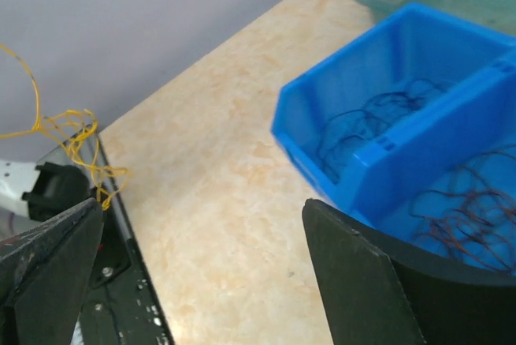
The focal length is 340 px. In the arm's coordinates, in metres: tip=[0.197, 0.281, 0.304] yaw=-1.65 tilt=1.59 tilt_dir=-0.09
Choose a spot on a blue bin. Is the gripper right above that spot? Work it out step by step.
Blue bin: at (481, 98)
Where the gripper would land: below the picture
Offset right in the picture ≈ 0.215 m
Offset up in the picture ≈ 0.177 m
Picture right, in the arm's axes = (cos(yaw), sin(yaw)) = (cos(-1.65), sin(-1.65)) = (-0.079, -0.997)
Picture up, in the arm's axes = (-sin(yaw), cos(yaw)) = (0.997, -0.079)
Move = offset right · picture right + offset up · picture up = 0.215 · (-0.079, -0.997) + 0.177 · (0.997, -0.079) = (0.159, -0.228) m
New position = tip + move = (0.197, 0.281) + (0.159, -0.228) = (0.356, 0.053) m
Length of the move = √(0.159² + (-0.228)²) = 0.278 m
Lined up (within 0.02 m)? 0.278 ≥ 0.02, so no
